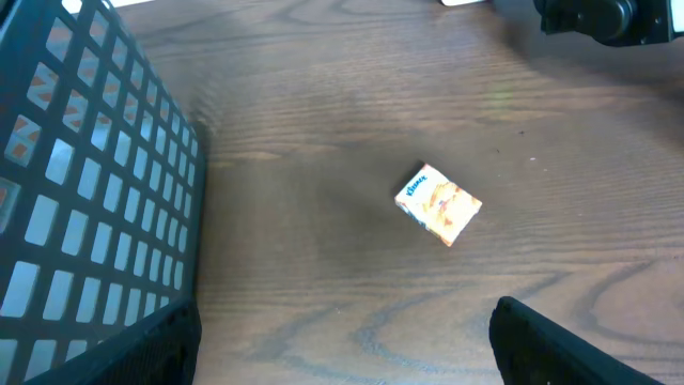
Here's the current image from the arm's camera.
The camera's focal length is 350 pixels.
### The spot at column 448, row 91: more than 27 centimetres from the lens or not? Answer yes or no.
Yes

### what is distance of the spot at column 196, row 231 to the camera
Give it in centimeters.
39.4 centimetres

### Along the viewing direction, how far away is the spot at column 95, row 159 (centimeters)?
23.0 centimetres

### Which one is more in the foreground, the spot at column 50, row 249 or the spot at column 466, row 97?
The spot at column 50, row 249

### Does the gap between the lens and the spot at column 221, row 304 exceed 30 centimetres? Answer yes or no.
Yes

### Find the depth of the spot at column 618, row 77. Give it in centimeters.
42.4 centimetres

